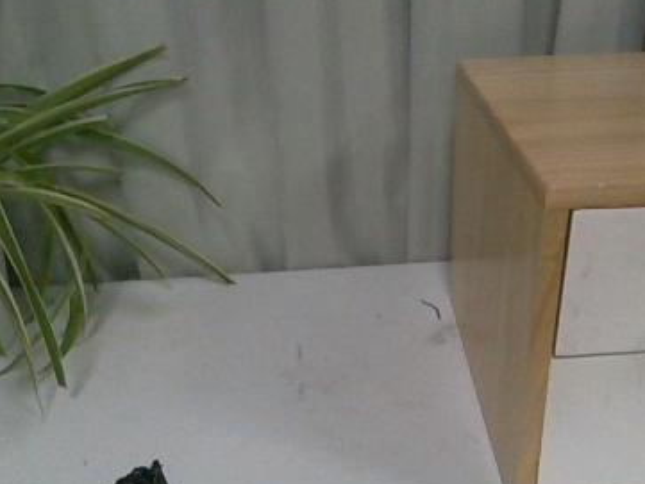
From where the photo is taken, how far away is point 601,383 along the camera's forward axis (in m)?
0.35

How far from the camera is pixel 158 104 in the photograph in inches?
23.87

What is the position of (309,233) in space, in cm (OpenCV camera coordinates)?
(-1.1, -0.7, 67.0)

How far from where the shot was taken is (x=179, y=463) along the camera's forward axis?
46.0 centimetres

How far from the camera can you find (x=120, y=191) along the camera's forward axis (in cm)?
64.0

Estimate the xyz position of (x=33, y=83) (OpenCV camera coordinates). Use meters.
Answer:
(-0.233, -0.127, 0.605)

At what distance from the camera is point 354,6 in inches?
22.66

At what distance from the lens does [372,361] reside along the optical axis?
0.55 metres

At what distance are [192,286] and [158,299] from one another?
34mm

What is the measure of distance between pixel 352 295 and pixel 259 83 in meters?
0.20

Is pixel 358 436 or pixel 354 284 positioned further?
pixel 354 284

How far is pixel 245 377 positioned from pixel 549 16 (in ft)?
1.22

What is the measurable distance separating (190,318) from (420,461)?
0.26m

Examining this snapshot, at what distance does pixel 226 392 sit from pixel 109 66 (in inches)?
10.69

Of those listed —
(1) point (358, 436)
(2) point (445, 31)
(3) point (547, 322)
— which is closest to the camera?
(3) point (547, 322)

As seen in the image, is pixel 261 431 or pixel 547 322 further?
pixel 261 431

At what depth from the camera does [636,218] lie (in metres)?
0.31

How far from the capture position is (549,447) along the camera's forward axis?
1.217 ft

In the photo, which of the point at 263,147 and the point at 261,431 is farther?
the point at 263,147

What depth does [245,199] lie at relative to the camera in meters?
0.66

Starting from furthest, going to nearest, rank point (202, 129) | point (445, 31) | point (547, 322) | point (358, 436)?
point (202, 129) > point (445, 31) > point (358, 436) > point (547, 322)

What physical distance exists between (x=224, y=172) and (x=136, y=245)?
0.10 m

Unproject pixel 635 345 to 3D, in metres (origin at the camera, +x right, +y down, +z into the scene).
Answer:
(0.154, 0.051, 0.339)
